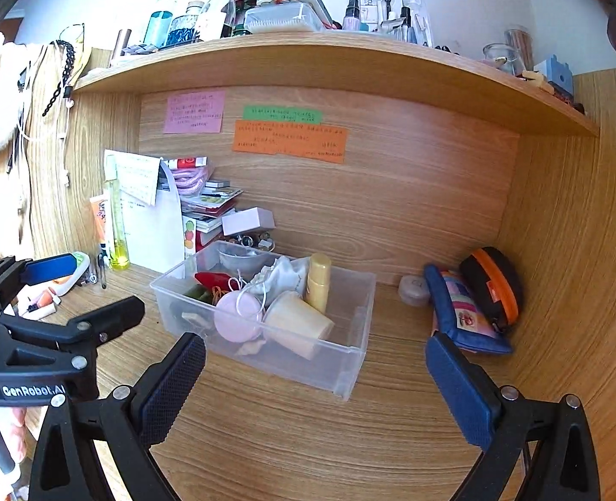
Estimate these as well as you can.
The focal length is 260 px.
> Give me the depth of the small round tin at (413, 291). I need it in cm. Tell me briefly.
Around 42.9 centimeters.
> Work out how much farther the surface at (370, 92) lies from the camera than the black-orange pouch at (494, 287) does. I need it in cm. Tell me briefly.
7.4 centimeters.
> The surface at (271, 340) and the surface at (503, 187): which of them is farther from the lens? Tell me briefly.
That's the surface at (503, 187).
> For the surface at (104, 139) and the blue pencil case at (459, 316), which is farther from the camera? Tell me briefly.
I think the surface at (104, 139).
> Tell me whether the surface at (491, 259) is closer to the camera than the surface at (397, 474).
Nope
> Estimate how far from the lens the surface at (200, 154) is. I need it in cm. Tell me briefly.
47.6 centimeters from the camera.
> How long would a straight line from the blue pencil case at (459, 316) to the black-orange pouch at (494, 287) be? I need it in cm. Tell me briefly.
Estimated: 6.8 centimeters.
